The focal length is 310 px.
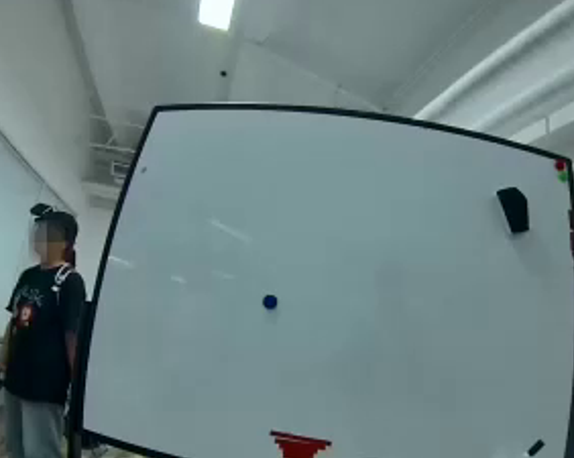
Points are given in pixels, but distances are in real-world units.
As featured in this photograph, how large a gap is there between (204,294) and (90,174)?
4758 millimetres

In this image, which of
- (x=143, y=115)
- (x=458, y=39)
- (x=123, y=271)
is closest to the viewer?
(x=123, y=271)

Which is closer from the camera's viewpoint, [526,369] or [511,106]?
[526,369]

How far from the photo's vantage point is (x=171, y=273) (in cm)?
72.0

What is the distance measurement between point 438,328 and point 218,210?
0.57m

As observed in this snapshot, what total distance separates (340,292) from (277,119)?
0.49 metres

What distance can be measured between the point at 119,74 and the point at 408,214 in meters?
3.43

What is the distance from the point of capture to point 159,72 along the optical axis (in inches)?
114.30

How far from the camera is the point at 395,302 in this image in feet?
2.00

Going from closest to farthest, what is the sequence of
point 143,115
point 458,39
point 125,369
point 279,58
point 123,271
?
point 125,369
point 123,271
point 458,39
point 279,58
point 143,115

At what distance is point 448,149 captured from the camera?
725 mm

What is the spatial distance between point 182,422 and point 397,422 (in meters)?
0.48

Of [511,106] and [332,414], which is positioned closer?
[332,414]

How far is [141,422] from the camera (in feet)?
2.00

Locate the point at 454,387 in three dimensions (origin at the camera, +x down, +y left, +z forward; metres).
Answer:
(0.326, -0.349, 0.520)

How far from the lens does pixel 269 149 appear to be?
0.80m

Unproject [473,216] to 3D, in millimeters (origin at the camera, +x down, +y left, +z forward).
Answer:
(-45, -434, 651)

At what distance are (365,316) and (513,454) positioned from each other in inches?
18.76

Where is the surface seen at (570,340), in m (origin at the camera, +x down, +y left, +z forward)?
(0.235, -0.665, 0.501)

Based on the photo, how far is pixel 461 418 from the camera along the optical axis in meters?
0.49

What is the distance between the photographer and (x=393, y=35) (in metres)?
1.81

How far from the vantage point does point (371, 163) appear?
0.74 m

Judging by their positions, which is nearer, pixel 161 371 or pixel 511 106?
pixel 161 371
